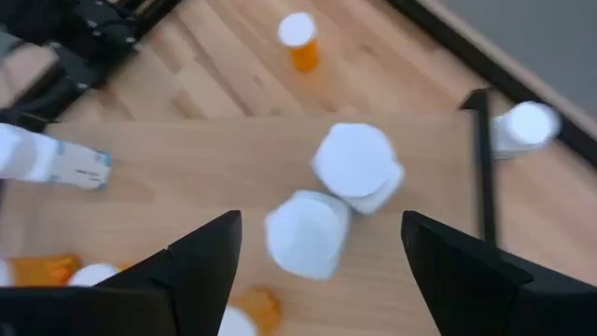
If the image were rotated a full 360 degrees, which side would the white bottle located at (40, 159) be on, right or left?
A) right B) left
B
Which way would a fan aimed from the orange-bodied bottle located at (297, 32) at the white bottle located at (40, 159) push the air, right or left as seen by the camera?
A) left B) right
A
Suppose one were moved onto the camera's line of sight to the other, both keeping their distances. Which of the white bottle located at (40, 159) or the orange-bodied bottle located at (297, 32) would do the blocking?
A) the white bottle B) the orange-bodied bottle
A
In a re-render with exponential distance fog, which would show stronger contrast, the orange-bodied bottle located at (297, 32) or the white bottle located at (40, 159)?
A) the orange-bodied bottle B) the white bottle
B
